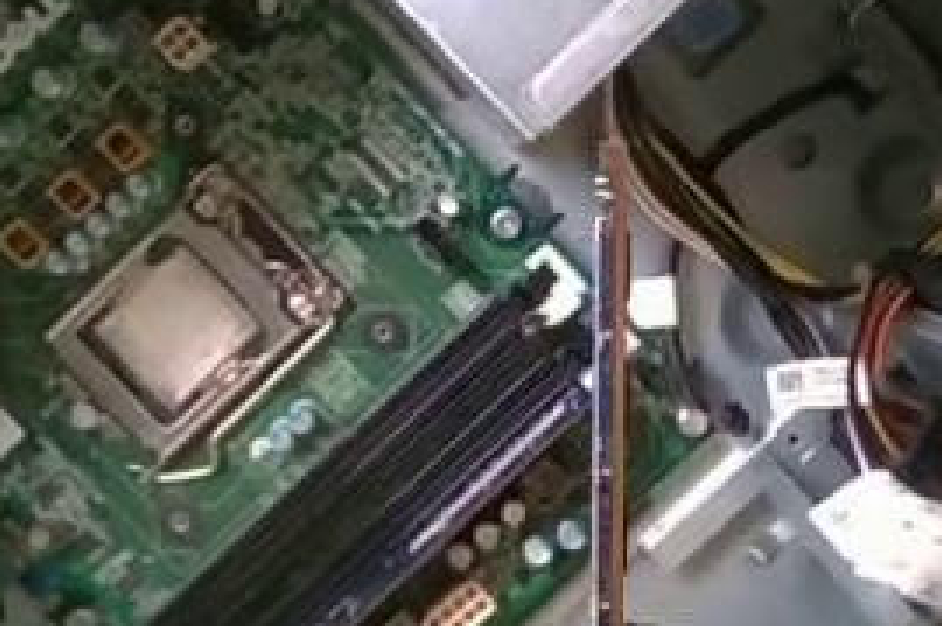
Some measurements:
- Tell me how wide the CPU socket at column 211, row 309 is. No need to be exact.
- 7 cm
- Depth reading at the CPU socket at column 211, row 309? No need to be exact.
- 36 cm
